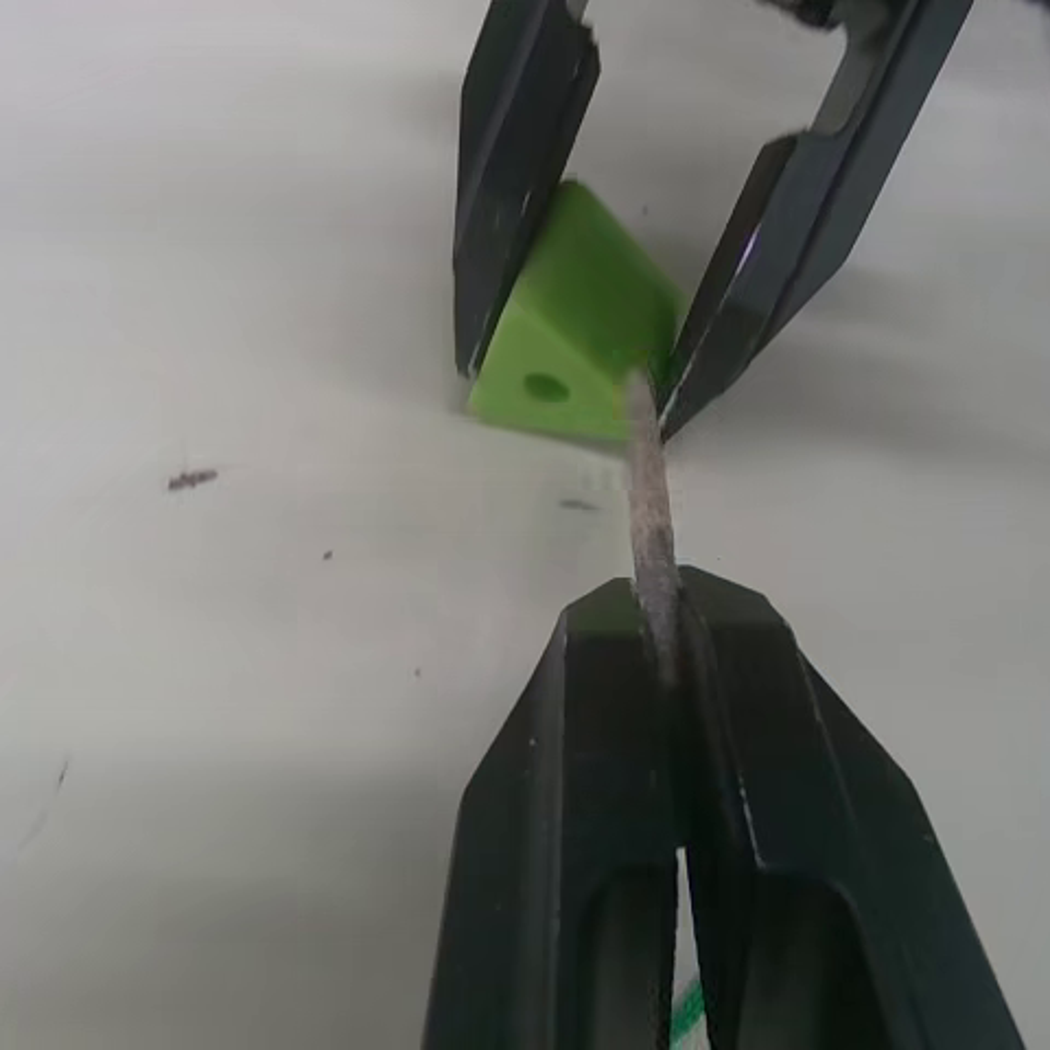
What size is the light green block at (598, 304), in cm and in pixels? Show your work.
Real size ~ 3.4 cm
Opposite edges: (543, 429), (629, 236)
Size in the image = sqrt((629 - 543)**2 + (429 - 236)**2) = 211 px
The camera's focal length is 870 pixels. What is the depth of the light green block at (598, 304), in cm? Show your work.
Distance = focal length * real size / size in the image = 870 * 3.4 / 211 = 14.0 cm
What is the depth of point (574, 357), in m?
0.128
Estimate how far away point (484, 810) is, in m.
0.067
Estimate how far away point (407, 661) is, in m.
0.123
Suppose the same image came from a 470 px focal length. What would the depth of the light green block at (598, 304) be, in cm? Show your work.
Distance = focal length * real size / size in the image = 470 * 3.4 / 211 = 7.6 cm
